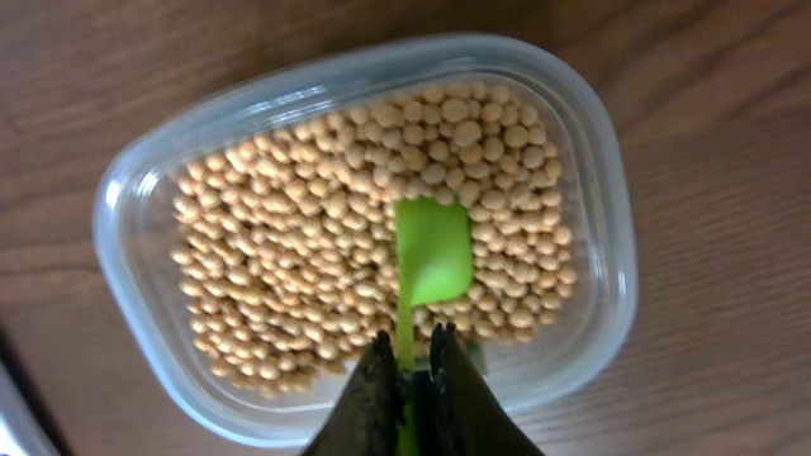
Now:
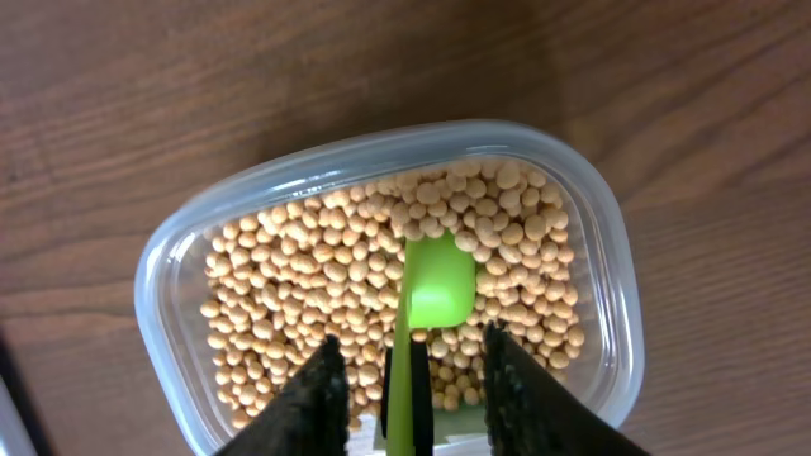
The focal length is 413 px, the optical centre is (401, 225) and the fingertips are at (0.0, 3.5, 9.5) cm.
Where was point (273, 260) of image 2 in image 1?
[244, 200]
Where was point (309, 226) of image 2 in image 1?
[280, 159]
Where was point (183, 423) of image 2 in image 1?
[160, 373]
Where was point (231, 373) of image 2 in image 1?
[208, 321]
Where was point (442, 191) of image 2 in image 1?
[426, 117]
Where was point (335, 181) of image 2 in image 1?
[306, 105]
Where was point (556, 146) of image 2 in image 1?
[547, 58]
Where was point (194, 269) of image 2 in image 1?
[161, 213]
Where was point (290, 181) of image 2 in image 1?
[257, 106]
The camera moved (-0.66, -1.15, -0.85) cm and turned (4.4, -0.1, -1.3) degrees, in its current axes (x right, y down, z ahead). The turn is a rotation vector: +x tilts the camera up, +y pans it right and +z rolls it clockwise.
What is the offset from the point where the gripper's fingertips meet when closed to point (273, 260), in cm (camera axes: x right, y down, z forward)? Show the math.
Same point in image 1: (244, 200)
Lens distortion: small
Without the rotation = (244, 200) rotated by (-4.4, 0.1, 1.3) degrees = (245, 228)
Shift in y = 228 − 260 = -32 px
Pixels from centre = 228 − 225 = 3 px
Depth = (focal length × move down − pixels from centre × move ahead) ÷ shift = (413 × (-1.15) − 3 × (-0.85)) ÷ (-32) = (-474.95 − (-2.55)) ÷ (-32) = -472.4 ÷ (-32) = 14.8 cm
Right of the camera = (x − centre x) × depth ÷ focal length = (273 − 401) × 14.8 ÷ 413 = -4.6 cm
Down from the camera = (y − centre y) × depth ÷ focal length = (260 − 225) × 14.8 ÷ 413 = 1.3 cm
From the fingertips = (right, down, depth) − fingertips = (-4.6, 1.3, 14.8) − (0.0, 3.5, 9.5) = (-4.6, -2.2, 5.3) cm
Between the fingers? no
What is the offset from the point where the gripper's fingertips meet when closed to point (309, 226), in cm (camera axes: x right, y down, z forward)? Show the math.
Same point in image 1: (280, 159)
Lens distortion: small
Without the rotation = (280, 159) rotated by (-4.4, 0.1, 1.3) degrees = (283, 189)
Shift in y = 189 − 226 = -37 px
Pixels from centre = 189 − 225 = -36 px
Depth = (focal length × move down − pixels from centre × move ahead) ÷ shift = (413 × (-1.15) − (-36) × (-0.85)) ÷ (-37) = (-474.95 − 30.6) ÷ (-37) = -505.55 ÷ (-37) = 13.7 cm
Right of the camera = (x − centre x) × depth ÷ focal length = (309 − 401) × 13.7 ÷ 413 = -3.1 cm
Down from the camera = (y − centre y) × depth ÷ focal length = (226 − 225) × 13.7 ÷ 413 = 0.0 cm
From the fingertips = (right, down, depth) − fingertips = (-3.1, 0.0, 13.7) − (0.0, 3.5, 9.5) = (-3.1, -3.5, 4.2) cm
Between the fingers? no
